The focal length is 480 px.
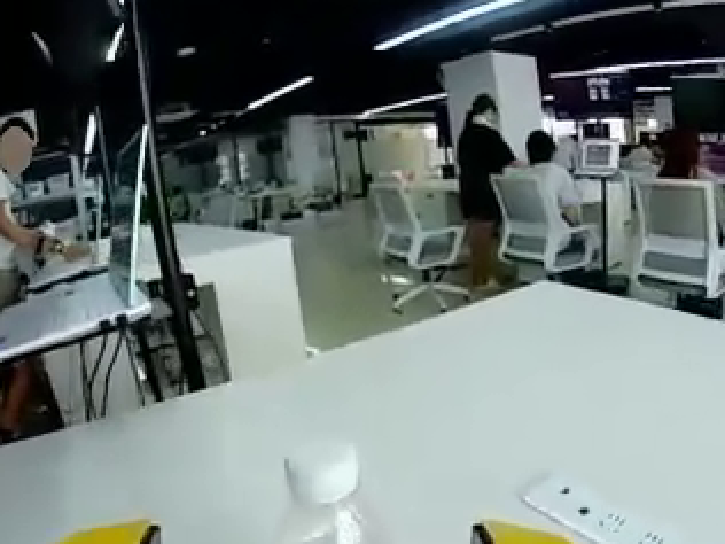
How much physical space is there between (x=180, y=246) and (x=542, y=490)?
2.302 metres

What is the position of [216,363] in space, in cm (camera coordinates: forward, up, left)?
(217.8, -43.0, 68.3)

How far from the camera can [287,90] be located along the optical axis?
5.359m

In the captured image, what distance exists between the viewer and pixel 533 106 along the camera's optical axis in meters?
5.211

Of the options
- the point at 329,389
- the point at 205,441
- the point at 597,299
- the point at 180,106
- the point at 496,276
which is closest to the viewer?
the point at 205,441

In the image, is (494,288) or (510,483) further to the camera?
(494,288)

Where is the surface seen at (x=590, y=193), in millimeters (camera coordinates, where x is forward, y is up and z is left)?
(3459, 627, -1792)

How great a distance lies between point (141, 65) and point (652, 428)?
89.1 cm

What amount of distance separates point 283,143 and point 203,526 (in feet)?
17.804

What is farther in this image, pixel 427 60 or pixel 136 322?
pixel 427 60

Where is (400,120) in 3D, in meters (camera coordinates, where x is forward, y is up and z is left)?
(5.764, 1.867, -0.492)

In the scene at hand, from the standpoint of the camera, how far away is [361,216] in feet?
17.844

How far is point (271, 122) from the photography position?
5407 millimetres

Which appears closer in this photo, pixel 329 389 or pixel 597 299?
pixel 329 389

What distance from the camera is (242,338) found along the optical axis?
6.987 feet

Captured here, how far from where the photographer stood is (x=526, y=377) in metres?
0.631

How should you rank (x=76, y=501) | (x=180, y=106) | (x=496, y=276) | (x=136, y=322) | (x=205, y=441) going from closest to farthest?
1. (x=76, y=501)
2. (x=205, y=441)
3. (x=136, y=322)
4. (x=496, y=276)
5. (x=180, y=106)

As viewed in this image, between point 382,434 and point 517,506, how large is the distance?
19.1 centimetres

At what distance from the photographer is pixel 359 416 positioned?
0.578 metres

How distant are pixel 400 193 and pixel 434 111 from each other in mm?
2913

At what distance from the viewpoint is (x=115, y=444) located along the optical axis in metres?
0.529

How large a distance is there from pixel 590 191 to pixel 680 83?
1173 millimetres

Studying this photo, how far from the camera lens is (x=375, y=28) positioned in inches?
195.68
